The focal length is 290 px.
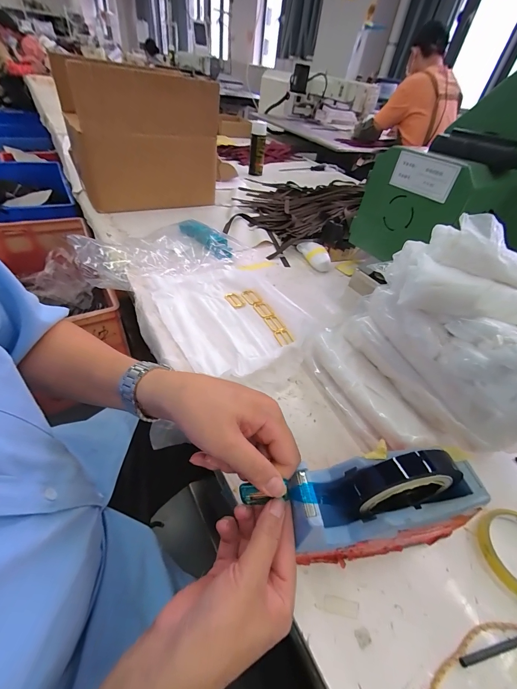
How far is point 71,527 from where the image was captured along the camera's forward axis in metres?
0.25

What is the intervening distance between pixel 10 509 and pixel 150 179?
37.80 inches

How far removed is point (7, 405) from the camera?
0.709 feet

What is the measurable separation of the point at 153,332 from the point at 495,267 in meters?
0.48

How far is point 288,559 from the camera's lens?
0.802 ft

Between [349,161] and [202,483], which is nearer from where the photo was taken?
[202,483]

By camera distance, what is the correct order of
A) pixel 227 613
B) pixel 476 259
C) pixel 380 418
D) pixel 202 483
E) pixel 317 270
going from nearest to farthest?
pixel 227 613 → pixel 476 259 → pixel 380 418 → pixel 317 270 → pixel 202 483

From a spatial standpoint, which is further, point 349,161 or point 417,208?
point 349,161

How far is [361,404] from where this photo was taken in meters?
0.39

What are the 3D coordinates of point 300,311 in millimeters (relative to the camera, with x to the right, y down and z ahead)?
(80, -62, 548)

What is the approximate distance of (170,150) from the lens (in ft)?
2.75

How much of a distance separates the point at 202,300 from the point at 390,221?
363 mm

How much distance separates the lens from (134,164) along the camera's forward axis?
87.9cm

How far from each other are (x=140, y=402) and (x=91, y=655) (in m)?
0.25

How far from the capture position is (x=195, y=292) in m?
0.60

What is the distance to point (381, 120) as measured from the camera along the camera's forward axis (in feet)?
5.43

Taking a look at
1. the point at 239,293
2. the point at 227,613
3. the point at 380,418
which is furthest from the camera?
the point at 239,293

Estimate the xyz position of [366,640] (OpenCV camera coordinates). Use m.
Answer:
(0.098, 0.267, 0.259)

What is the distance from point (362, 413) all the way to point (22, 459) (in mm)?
367

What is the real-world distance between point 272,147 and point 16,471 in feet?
6.29

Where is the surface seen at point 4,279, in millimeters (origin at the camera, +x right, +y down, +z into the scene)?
(-253, -65, 287)

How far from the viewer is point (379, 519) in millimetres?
266

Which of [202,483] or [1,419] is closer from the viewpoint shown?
[1,419]
